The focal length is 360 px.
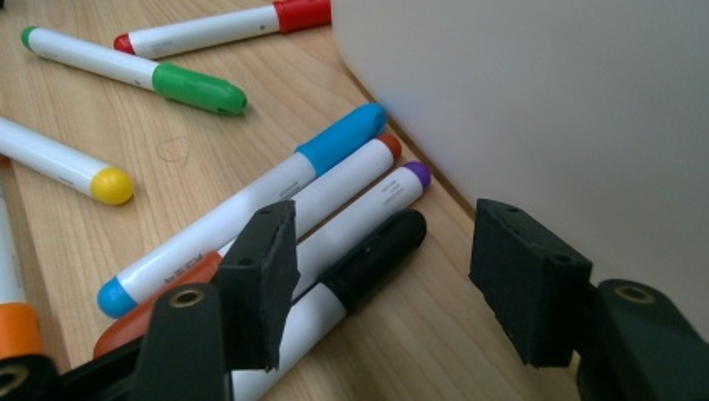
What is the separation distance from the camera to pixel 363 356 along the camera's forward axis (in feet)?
0.410

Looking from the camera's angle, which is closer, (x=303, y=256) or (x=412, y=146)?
(x=303, y=256)

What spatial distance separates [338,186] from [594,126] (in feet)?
0.292

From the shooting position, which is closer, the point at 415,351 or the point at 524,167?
the point at 524,167

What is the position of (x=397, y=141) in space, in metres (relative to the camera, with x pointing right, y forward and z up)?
(0.019, 0.164, 0.027)

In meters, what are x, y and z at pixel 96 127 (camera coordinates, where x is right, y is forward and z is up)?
(-0.125, 0.176, 0.036)

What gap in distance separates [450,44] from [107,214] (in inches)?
5.85

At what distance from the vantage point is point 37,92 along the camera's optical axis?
0.187 metres

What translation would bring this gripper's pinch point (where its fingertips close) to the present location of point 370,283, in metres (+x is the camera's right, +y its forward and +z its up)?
(-0.003, 0.015, -0.022)

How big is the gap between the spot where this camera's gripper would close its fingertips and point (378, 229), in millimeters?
24

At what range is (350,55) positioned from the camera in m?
0.184

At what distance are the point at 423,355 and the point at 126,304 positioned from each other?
10.1 cm

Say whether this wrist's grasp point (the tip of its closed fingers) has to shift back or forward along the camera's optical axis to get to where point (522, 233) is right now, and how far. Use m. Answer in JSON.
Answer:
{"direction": "back", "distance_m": 0.035}

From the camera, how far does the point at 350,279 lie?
124mm

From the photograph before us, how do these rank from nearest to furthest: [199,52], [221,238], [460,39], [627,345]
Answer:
[627,345] → [460,39] → [221,238] → [199,52]

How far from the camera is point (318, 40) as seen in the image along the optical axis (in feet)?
0.722

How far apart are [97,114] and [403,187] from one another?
0.157 m

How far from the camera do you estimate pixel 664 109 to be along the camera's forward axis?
0.234 feet

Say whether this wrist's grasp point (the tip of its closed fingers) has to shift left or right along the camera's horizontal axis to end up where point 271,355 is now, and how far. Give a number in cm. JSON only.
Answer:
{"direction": "left", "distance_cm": 2.5}

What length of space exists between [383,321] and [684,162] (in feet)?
0.315

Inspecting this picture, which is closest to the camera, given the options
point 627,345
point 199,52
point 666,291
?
point 627,345

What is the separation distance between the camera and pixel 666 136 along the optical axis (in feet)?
0.240

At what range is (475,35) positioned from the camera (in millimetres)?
106

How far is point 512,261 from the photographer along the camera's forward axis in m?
0.079

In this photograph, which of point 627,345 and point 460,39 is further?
point 460,39

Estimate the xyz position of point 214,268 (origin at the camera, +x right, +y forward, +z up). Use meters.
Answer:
(-0.047, 0.123, -0.023)

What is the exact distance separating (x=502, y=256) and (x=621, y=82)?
1.75 inches
